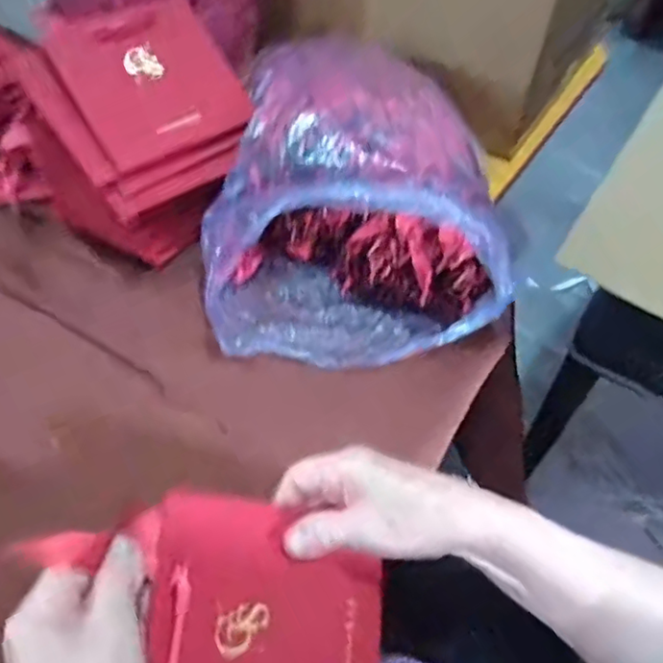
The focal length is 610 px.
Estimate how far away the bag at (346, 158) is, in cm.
55.5
